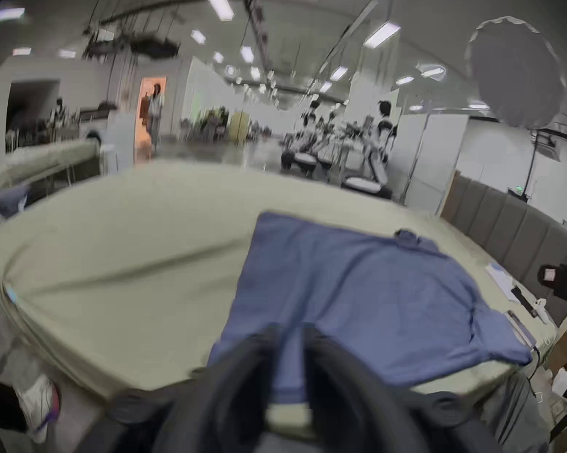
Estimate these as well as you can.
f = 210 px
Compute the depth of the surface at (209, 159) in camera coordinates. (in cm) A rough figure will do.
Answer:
around 415cm
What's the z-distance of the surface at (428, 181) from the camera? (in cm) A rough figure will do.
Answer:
around 270cm
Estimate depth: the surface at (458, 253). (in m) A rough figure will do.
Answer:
around 0.66m
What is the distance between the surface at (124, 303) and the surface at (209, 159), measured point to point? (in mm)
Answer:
around 4441mm
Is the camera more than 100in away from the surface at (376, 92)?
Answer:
yes
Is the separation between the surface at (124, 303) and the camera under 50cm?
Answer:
yes
